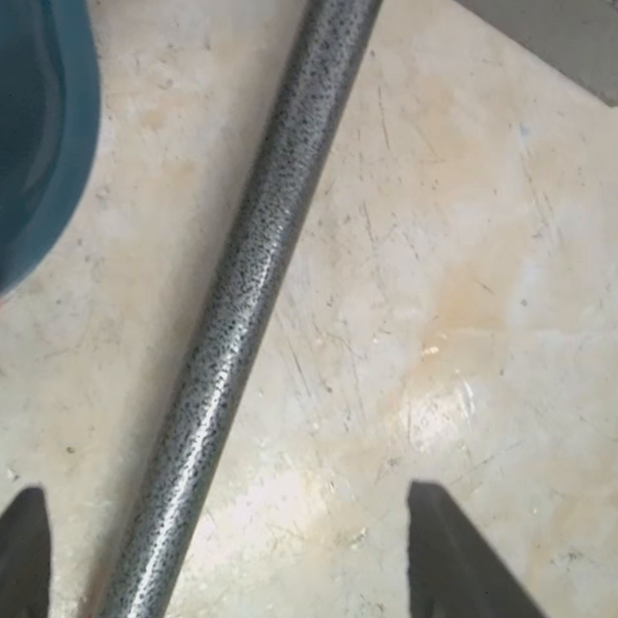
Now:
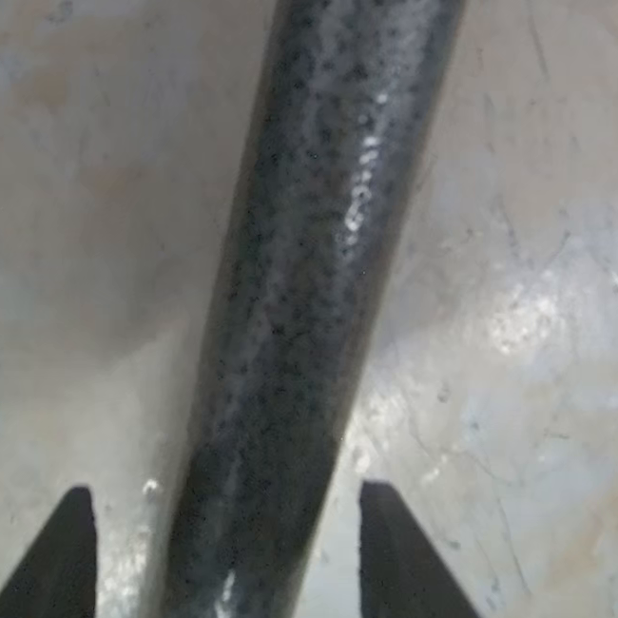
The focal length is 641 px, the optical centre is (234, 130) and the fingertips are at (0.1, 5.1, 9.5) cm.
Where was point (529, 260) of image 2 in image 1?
[375, 237]
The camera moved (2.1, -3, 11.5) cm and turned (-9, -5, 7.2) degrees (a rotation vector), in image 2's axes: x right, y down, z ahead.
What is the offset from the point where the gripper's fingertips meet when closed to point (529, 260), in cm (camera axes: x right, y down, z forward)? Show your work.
Same point in image 1: (375, 237)
Lens distortion: small
With the camera's turn undone = (375, 237) rotated by (9, 5, -7.2) degrees = (439, 115)
Disparity in y = 115 - 260 = -145 px
Pixels from centre = 115 - 130 = -15 px
Depth = (focal length * move down - pixels from centre * move ahead) / disparity = (641 * (-3) - (-15) * 11.5) / (-145) = (-1923 - (-172.5)) / (-145) = -1750.5 / (-145) = 12.1 cm
Right of the camera ≈ 5.6 cm
Down from the camera ≈ 2.3 cm
From the fingertips = (right, down, depth) - fingertips = (5.6, 2.3, 12.1) - (0.1, 5.1, 9.5) = (5.5, -2.8, 2.6) cm
Would the fingertips close on that exact spot? no
